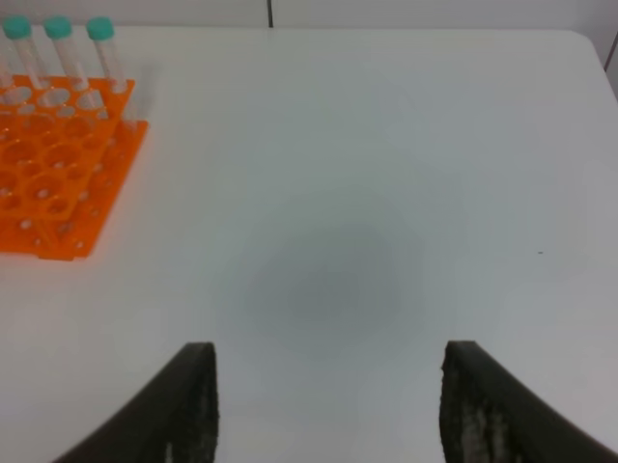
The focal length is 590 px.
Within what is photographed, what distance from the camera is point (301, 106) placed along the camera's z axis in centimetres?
59.7

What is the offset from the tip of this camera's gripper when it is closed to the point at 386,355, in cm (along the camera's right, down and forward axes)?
(4.9, 5.5, 28.5)

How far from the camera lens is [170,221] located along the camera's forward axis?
1.619 feet

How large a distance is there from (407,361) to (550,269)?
14.0 centimetres

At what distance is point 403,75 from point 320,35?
0.401 ft

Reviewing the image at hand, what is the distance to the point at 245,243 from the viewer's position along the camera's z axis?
18.74 inches

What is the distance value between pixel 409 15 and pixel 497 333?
41.7 centimetres

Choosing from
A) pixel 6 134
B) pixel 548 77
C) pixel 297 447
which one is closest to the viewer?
pixel 297 447

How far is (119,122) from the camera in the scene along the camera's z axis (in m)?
0.52

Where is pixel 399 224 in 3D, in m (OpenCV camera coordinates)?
(0.073, -0.007, 0.487)

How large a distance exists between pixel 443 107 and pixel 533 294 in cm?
23.4

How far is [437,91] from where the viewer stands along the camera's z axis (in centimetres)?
61.2

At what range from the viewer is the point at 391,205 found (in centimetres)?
50.2

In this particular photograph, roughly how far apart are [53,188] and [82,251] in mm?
53

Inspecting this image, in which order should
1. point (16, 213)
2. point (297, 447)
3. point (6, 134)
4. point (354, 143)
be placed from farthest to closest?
point (354, 143) → point (6, 134) → point (16, 213) → point (297, 447)

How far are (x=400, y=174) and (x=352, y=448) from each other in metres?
0.25

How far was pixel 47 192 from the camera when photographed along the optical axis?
0.46 metres

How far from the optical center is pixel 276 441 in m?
0.37

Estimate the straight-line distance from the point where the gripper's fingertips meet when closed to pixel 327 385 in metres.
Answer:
0.28

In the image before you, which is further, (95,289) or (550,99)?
(550,99)

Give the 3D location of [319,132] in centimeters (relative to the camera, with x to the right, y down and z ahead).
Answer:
(0.8, -9.7, 56.9)

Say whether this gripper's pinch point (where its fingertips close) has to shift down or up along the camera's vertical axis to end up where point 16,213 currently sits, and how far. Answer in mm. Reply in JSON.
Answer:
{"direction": "up", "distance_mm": 44}

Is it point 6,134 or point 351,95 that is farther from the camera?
point 351,95

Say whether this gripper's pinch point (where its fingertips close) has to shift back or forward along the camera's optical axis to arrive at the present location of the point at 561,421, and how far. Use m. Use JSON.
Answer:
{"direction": "back", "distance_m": 0.032}

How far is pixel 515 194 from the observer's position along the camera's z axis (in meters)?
0.51

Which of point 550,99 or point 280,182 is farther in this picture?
point 550,99

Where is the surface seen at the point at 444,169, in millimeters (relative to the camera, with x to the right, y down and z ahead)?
(120, -57, 531)
